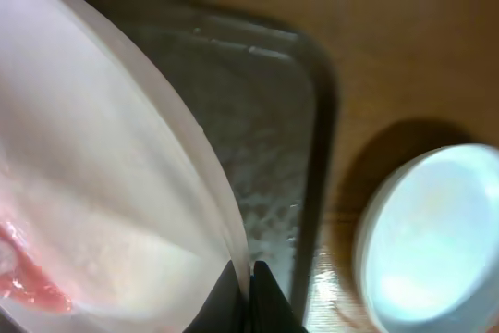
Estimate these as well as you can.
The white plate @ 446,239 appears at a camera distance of eleven inches.
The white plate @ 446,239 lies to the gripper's right.
